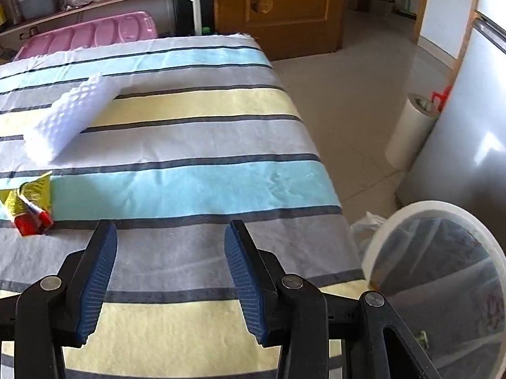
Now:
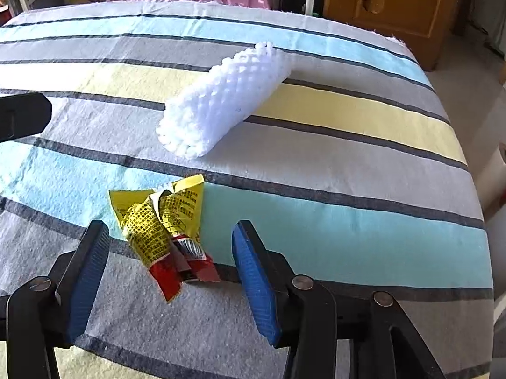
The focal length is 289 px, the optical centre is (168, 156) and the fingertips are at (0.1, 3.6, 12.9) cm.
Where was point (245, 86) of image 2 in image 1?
[76, 109]
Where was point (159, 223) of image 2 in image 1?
[21, 201]
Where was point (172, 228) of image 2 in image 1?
[29, 202]
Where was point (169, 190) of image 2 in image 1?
[28, 181]
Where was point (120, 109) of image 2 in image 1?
[8, 144]
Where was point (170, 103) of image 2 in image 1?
[28, 131]
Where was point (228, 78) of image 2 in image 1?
[63, 106]
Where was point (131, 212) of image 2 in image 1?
[7, 199]
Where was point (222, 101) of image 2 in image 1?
[58, 122]
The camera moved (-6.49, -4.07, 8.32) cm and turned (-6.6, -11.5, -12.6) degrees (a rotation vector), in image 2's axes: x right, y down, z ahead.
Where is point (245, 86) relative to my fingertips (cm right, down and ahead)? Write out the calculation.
Same point in image 1: (76, 109)
Lens distortion: too large to triangulate
Estimated depth ≈ 16.5 cm
Right of the camera ≈ 4.6 cm
Down from the camera ≈ -4.2 cm
From the fingertips = (right, down, depth) − fingertips = (4.6, -4.2, 16.5) − (0.1, 3.6, 12.9) = (4.5, -7.8, 3.6) cm
Would closing now pinch that exact spot? no
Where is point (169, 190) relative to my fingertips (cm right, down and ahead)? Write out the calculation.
Same point in image 1: (28, 181)
Lens distortion: too large to triangulate
Estimated depth ≈ 13.8 cm
Right of the camera = (x − centre x) × depth / focal length = (169 − 168) × 13.8 / 289 = 0.0 cm
Down from the camera = (y − centre y) × depth / focal length = (190 − 156) × 13.8 / 289 = 1.6 cm
From the fingertips = (right, down, depth) − fingertips = (0.0, 1.6, 13.8) − (0.1, 3.6, 12.9) = (-0.1, -2.0, 0.9) cm
Would closing now pinch that exact spot? maybe
